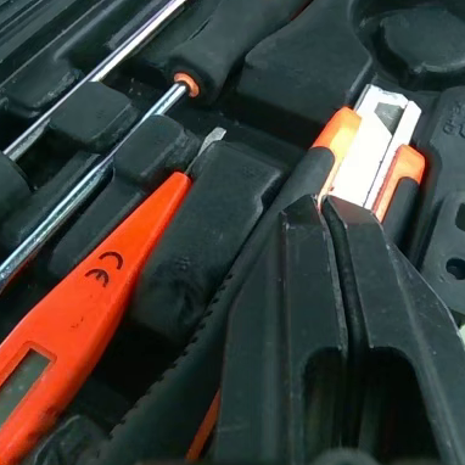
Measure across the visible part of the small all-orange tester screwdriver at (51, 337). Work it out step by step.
Physical span ≈ 1.8 cm
Edges: (25, 315), (91, 370)
Span in pixels = √((91 - 25)² + (370 - 315)²) = 86 px
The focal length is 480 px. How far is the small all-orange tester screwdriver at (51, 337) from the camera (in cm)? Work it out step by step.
Distance from the camera = focal length × physical span / span in pixels = 480 × 1.8 / 86 = 10.0 cm
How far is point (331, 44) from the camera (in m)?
0.15
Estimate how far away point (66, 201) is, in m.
0.12
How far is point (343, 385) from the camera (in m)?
0.06
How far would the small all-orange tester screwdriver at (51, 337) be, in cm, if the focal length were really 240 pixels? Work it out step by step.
Distance from the camera = focal length × physical span / span in pixels = 240 × 1.8 / 86 = 5.0 cm
